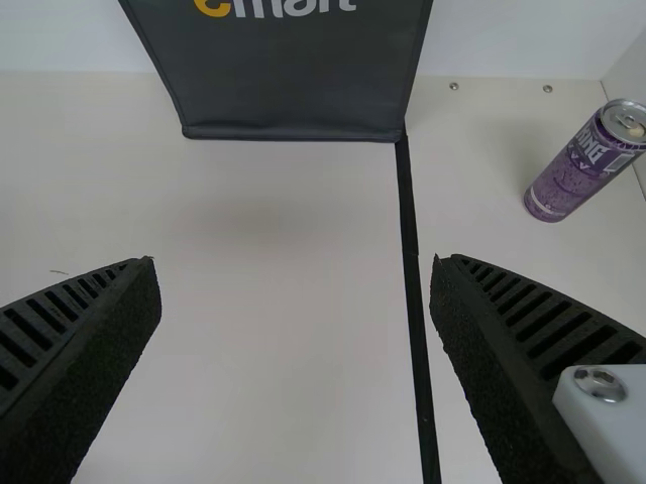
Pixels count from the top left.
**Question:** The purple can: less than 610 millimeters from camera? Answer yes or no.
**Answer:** Yes.

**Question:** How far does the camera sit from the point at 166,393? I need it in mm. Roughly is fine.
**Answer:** Approx. 403 millimeters.

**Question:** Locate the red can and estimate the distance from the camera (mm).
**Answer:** I can't spot any red can.

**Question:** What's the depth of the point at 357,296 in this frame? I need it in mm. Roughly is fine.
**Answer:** Approx. 449 millimeters.

